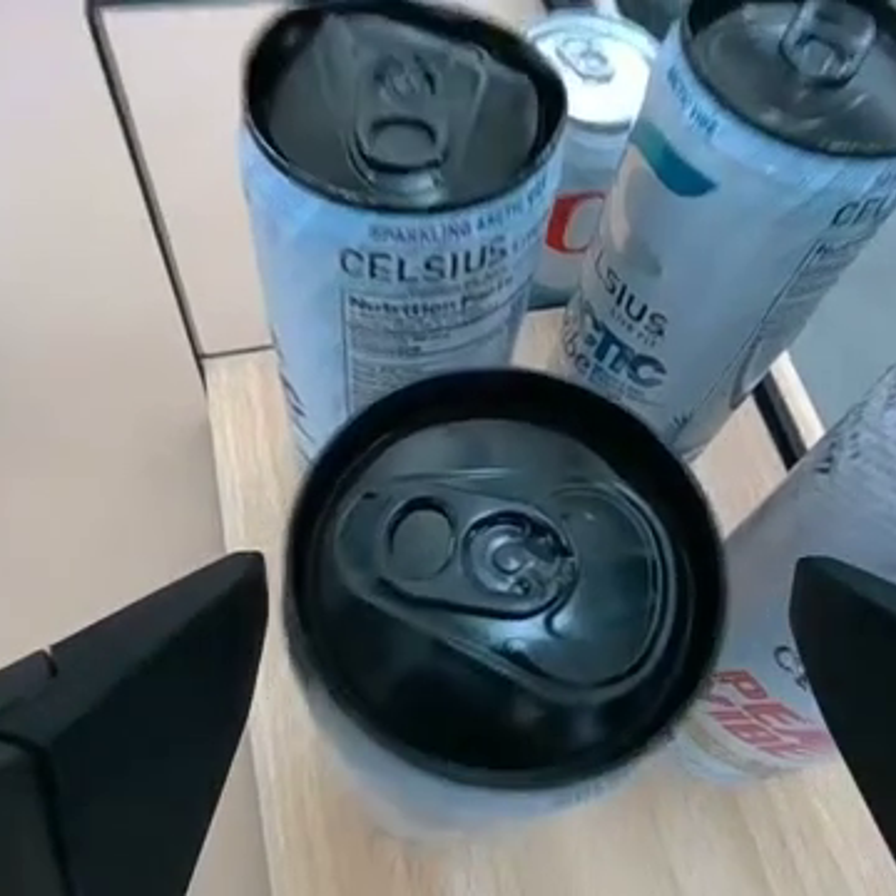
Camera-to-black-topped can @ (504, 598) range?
Approx. 97 mm.

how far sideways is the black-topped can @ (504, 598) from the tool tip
5 mm to the left.

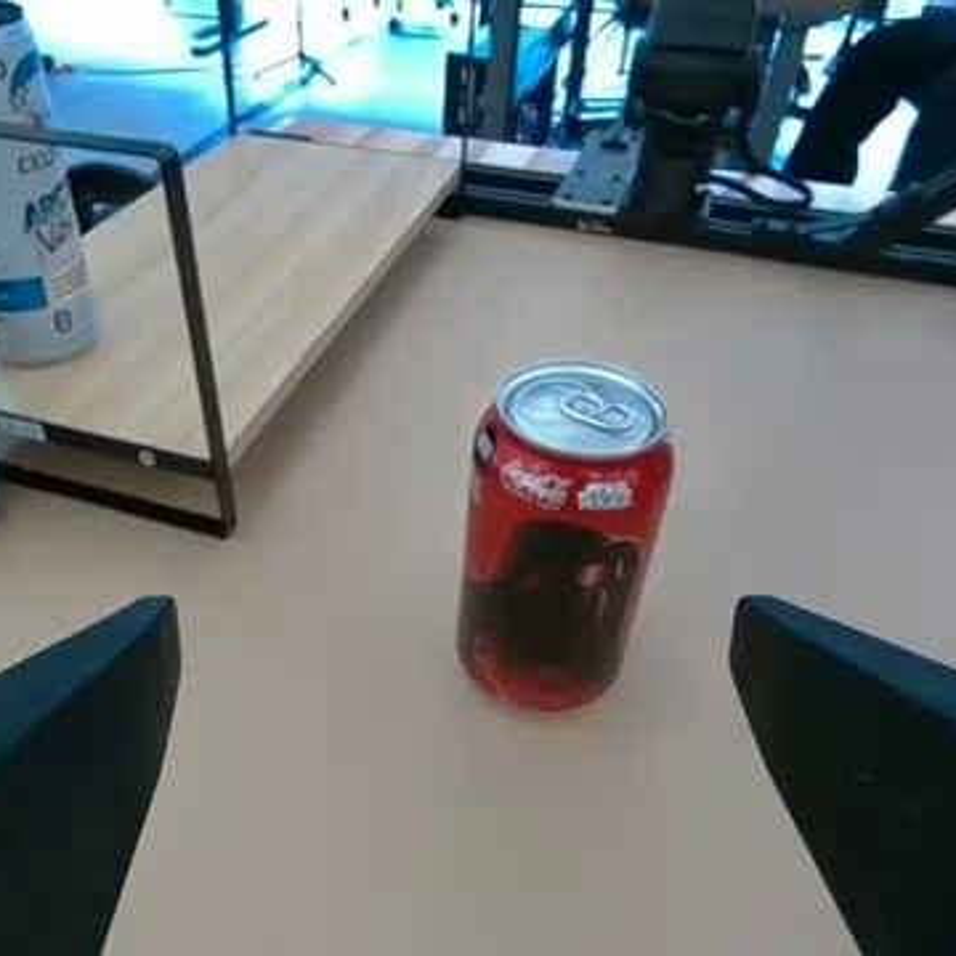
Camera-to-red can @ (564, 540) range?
Approx. 276 mm.

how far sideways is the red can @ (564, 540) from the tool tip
49 mm to the right.

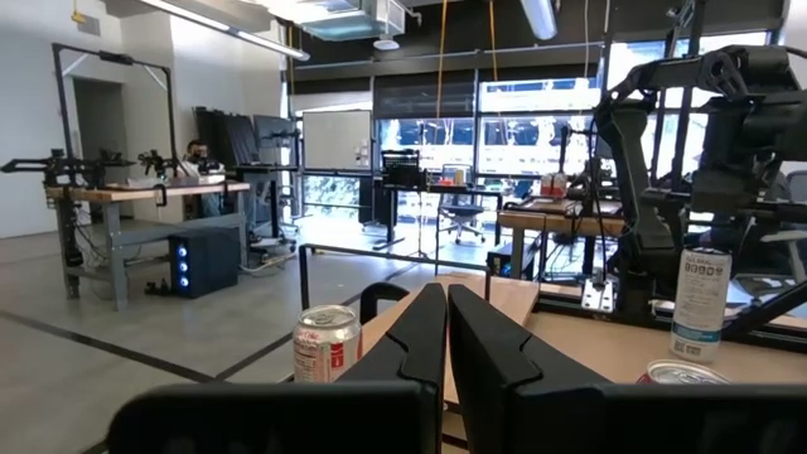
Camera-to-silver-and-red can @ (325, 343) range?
Approx. 370 mm.

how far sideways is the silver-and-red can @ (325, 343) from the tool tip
84 mm to the left.

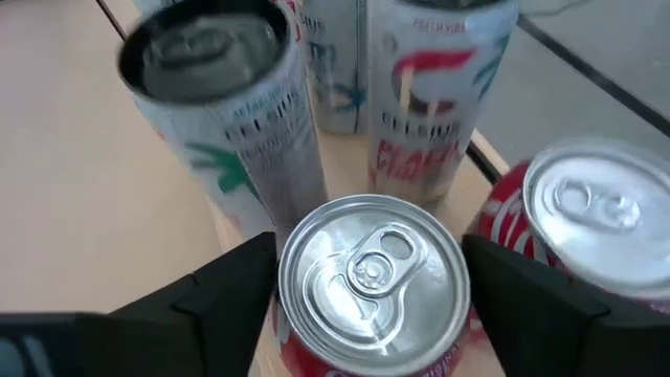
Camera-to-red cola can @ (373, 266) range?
Approx. 94 mm.

